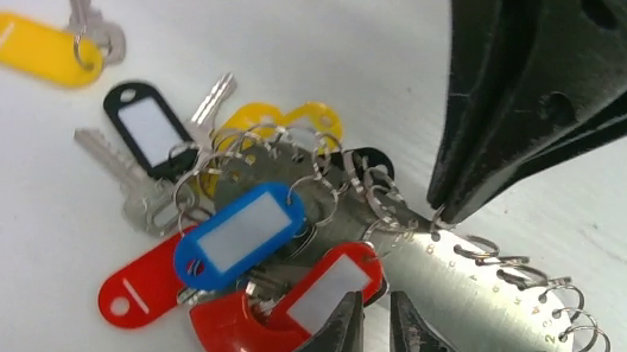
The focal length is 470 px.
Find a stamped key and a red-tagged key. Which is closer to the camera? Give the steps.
Stamped key: at (86, 19), depth: about 18.7 cm
Red-tagged key: at (139, 294), depth: about 15.9 cm
Compare the depths: 15.9 < 18.7
Closer: red-tagged key
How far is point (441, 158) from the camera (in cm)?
14.7
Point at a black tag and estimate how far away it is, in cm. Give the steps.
Location: (150, 128)
Edge pixels: (127, 145), (174, 114)
Span in pixels = sqrt((174 - 127)^2 + (145 - 114)^2) = 56 px
Actual span: about 2.1 cm
Distance from the camera = focal length * actual span / span in pixels = 470 * 2.1 / 56 = 17.6 cm
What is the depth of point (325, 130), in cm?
19.6
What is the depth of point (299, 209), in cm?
16.5
